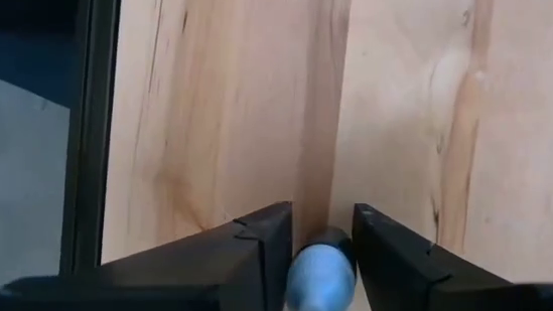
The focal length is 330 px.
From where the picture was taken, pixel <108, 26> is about 5.3 in away.
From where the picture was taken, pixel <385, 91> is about 3.9 in away.
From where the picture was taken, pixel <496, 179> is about 3.6 in away.
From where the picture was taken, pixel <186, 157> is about 4.8 in away.
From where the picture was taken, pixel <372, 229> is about 3.3 in away.
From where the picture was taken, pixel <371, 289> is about 3.4 in away.
